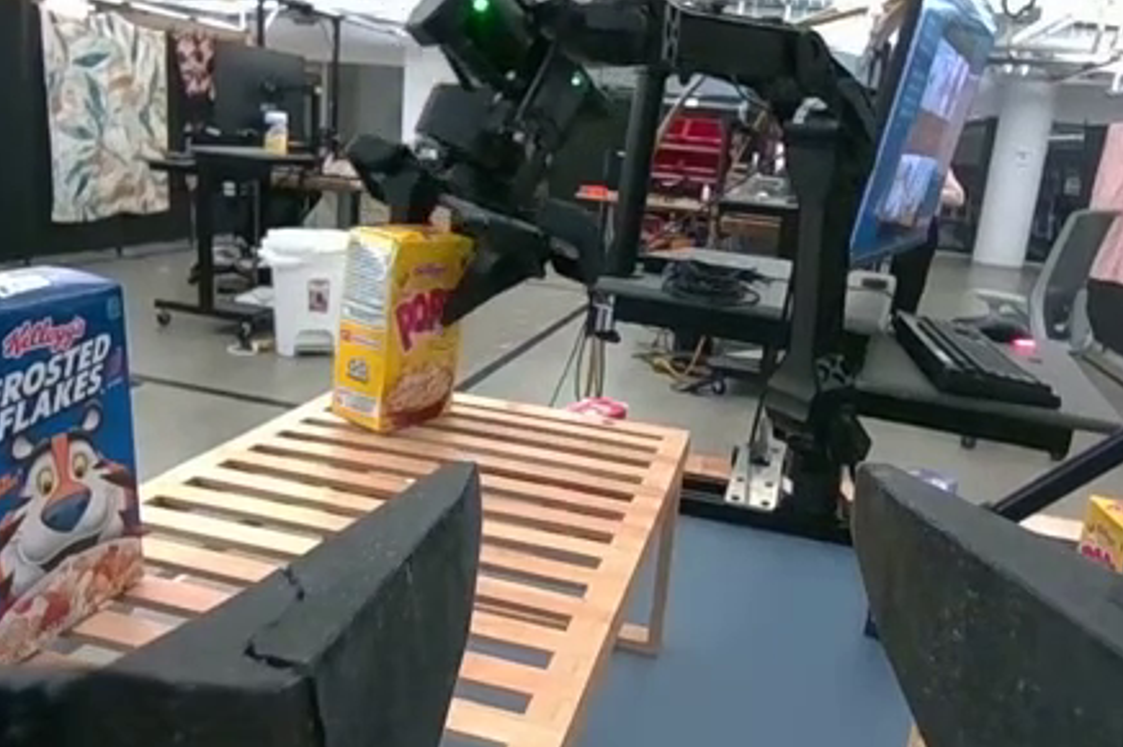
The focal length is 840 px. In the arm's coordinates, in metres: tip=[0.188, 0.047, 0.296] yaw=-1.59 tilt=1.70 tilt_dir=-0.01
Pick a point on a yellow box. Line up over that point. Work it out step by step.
Yellow box: at (408, 258)
Spot straight below the gripper: below the image
Gap right in the image ≈ -0.121 m
Gap up in the image ≈ 0.402 m
Image right, in the arm's axes = (cos(yaw), sin(yaw)) = (cos(-1.59), sin(-1.59)) = (-0.019, -1.000)
Image up, in the arm's axes = (-sin(yaw), cos(yaw)) = (1.000, -0.019)
Move = gap right * image right + gap up * image up = -0.121 * (-0.019, -1.000) + 0.402 * (1.000, -0.019) = (0.404, 0.113) m
New position = tip + move = (0.188, 0.047) + (0.404, 0.113) = (0.592, 0.160) m
Distance to move = sqrt(0.404^2 + 0.113^2) = 0.420 m
Lined up already (within 0.02 m)? 0.420 >= 0.02, so no
